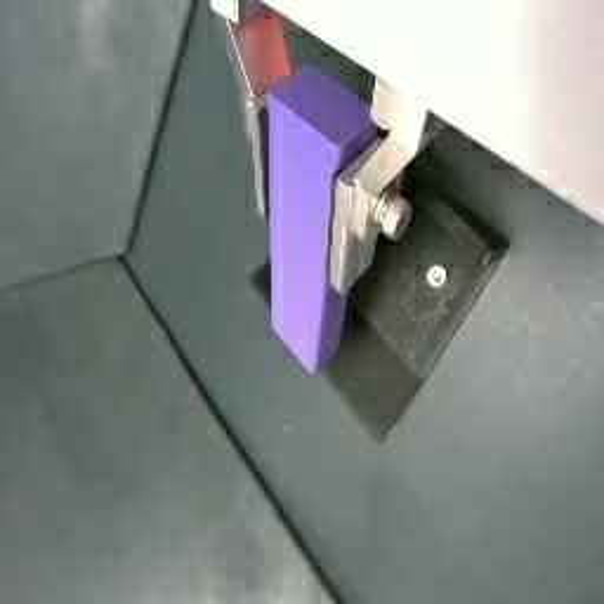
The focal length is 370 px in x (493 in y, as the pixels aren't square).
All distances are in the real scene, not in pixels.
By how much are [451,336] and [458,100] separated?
16.9cm

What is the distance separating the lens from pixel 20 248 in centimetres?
39.0

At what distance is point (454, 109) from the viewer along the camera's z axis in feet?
0.217

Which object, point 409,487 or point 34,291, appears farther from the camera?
point 34,291

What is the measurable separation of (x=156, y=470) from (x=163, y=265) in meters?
0.149

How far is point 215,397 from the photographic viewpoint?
1.136 ft

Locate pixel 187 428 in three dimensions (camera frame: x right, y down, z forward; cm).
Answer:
(-9.8, 8.6, 33.5)

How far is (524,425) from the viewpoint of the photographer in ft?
0.668

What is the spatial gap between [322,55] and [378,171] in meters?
0.180

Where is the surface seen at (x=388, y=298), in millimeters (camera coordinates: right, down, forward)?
(59, -2, 235)

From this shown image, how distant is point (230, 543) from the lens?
11.71 inches

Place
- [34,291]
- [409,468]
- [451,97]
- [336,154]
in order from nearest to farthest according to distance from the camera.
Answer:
1. [451,97]
2. [336,154]
3. [409,468]
4. [34,291]

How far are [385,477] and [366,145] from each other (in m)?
0.193

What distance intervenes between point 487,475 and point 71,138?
40.1cm

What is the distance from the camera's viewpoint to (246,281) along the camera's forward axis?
31.1cm

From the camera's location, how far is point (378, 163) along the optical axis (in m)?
0.104

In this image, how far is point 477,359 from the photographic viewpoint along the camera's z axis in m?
0.214

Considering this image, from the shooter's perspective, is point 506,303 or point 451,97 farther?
point 506,303

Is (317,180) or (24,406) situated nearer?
(317,180)

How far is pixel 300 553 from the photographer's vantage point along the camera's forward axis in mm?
290

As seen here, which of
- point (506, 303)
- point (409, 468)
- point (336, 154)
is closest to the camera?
point (336, 154)

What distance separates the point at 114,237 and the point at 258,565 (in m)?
0.283

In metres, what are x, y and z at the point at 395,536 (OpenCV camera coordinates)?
(0.069, 0.122, 0.254)
